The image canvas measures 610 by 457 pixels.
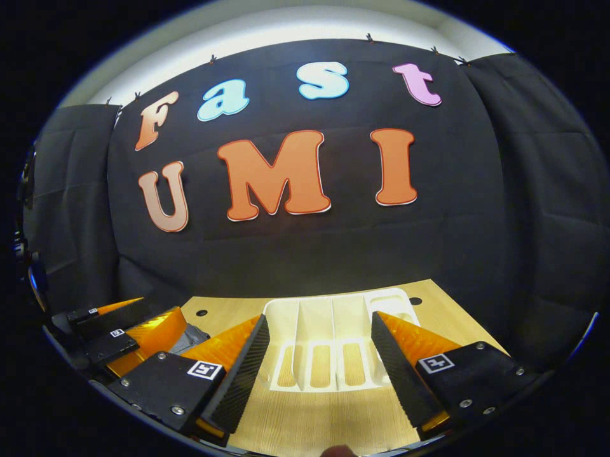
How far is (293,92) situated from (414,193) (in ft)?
1.945

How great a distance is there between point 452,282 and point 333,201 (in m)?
0.672

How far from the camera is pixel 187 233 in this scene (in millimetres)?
721

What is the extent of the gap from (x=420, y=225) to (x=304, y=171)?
0.464 m

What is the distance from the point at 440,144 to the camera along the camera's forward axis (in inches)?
22.13

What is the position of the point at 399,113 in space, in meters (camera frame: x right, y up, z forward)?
(0.328, 0.467, 0.550)

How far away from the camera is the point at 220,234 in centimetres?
71.5

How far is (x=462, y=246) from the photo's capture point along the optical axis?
2.133 feet

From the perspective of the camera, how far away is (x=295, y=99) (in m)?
0.573

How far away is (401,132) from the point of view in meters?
0.567

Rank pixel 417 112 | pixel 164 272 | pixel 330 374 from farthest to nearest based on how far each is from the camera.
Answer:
1. pixel 164 272
2. pixel 417 112
3. pixel 330 374

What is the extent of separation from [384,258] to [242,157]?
0.644 metres

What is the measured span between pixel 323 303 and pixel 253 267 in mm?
371

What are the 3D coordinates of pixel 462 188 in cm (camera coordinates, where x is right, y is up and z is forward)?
(60.3, 17.9, 59.4)

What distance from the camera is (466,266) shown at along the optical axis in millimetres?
670

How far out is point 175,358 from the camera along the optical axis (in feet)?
0.226

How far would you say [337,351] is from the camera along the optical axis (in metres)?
0.434

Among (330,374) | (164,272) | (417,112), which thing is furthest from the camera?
(164,272)

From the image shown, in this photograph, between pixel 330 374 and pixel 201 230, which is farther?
pixel 201 230

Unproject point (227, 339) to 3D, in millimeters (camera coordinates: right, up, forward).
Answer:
(-53, -84, 110)

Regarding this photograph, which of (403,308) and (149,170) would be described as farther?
(149,170)

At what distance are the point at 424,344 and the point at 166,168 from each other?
0.913m

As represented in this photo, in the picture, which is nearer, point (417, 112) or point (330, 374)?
point (330, 374)
